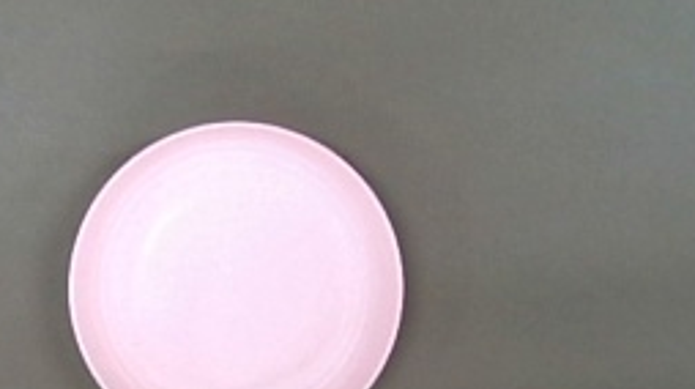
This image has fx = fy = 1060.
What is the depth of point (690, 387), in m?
0.66
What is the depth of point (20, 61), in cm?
64.5
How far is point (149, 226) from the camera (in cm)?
64.8
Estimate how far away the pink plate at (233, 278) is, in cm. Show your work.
Physical size ≈ 19.9 cm
Opposite edges: (69, 289), (400, 289)
Size in the image = 400 - 69 = 331 px
Depth = focal length · physical size / size in the image = 1060 · 19.9 / 331 = 63.7 cm
